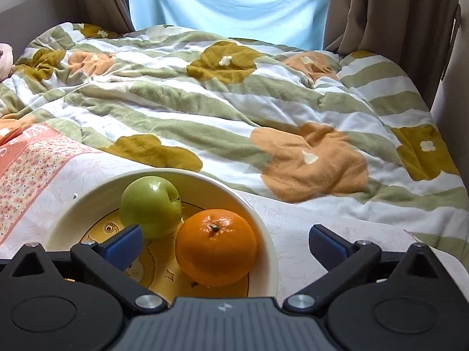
Centring the apple horizontally in the frame: does it need to travel right or left?

right

where is the apple at pixel (149,203) relative to the large orange at pixel (215,240) in camera left/right, up/down, forward/back terms?

53 mm to the left, 22 mm up, 26 mm forward

Assess: is the large orange at pixel (215,240) narrow enough for a finger spread of 30 mm?

no

